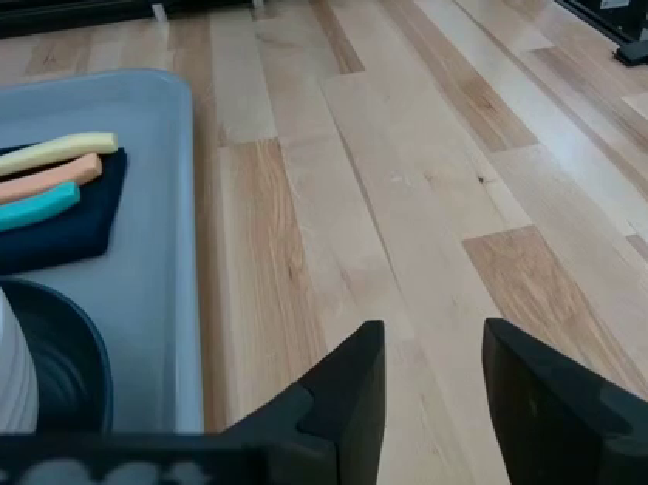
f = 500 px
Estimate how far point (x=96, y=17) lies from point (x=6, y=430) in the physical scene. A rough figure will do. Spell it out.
five hundred forty-two millimetres
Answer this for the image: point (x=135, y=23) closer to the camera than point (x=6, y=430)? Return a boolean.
false
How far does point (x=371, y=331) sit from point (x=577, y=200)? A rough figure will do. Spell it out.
two hundred forty-seven millimetres
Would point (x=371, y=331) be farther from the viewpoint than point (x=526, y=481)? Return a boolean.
true
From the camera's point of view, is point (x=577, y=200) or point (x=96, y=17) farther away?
point (x=96, y=17)
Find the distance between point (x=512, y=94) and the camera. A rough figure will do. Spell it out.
three hundred eighty-nine millimetres
